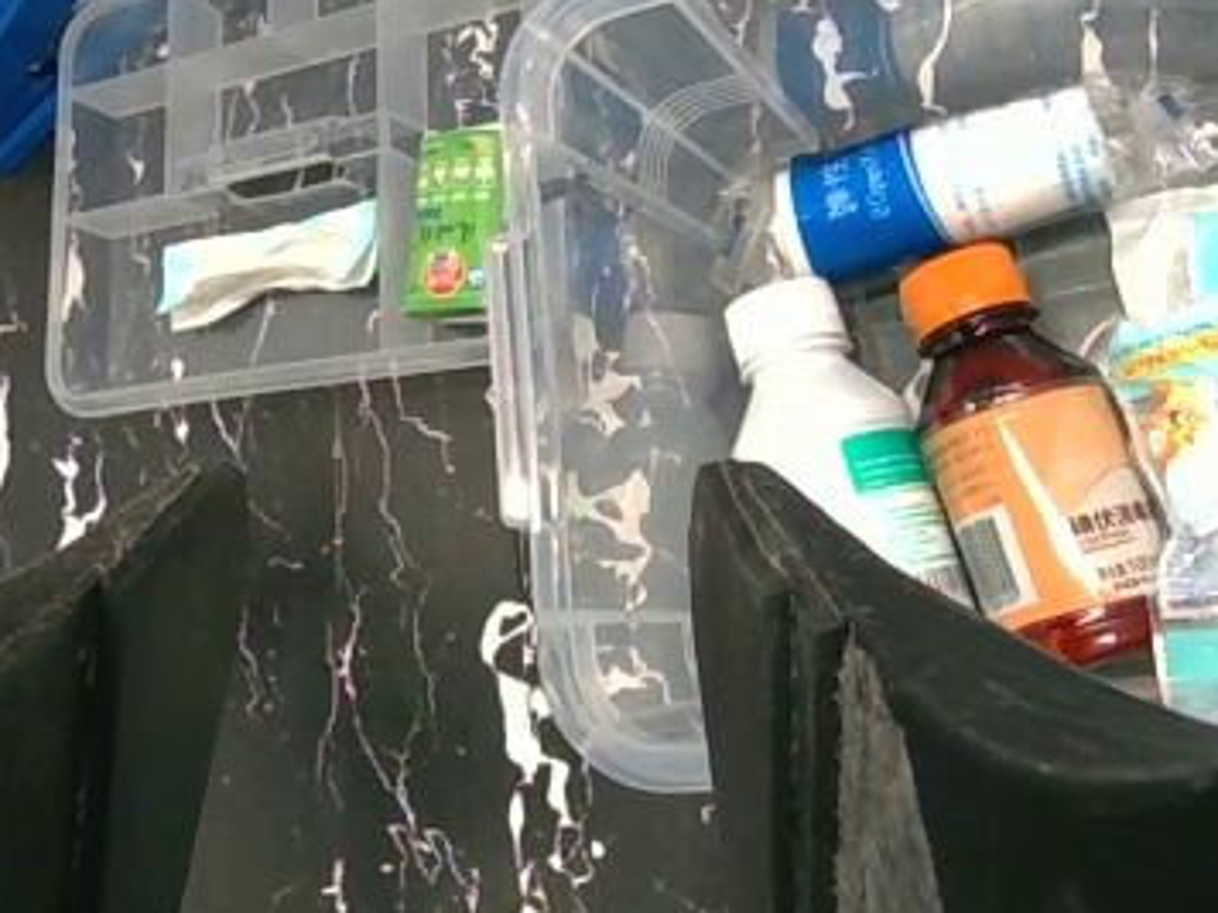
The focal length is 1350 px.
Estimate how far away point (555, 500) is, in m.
0.266
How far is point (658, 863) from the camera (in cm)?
36.8
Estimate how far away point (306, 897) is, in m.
0.420
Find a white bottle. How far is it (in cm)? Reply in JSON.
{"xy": [829, 432], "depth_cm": 32.2}
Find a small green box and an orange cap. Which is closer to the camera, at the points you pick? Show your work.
Small green box: at (456, 165), depth ≈ 41.0 cm
Orange cap: at (973, 278), depth ≈ 32.0 cm
Depths: 32.0 < 41.0
Answer: orange cap
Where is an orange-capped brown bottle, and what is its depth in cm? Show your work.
Pixel: (1028, 449)
Opposite edges: (957, 250), (1104, 659)
Size in pixels = √((1104 - 957)² + (659 - 250)²) = 435 px
Real size ≈ 9.9 cm
Depth = focal length × real size / size in pixels = 1350 × 9.9 / 435 = 30.7 cm
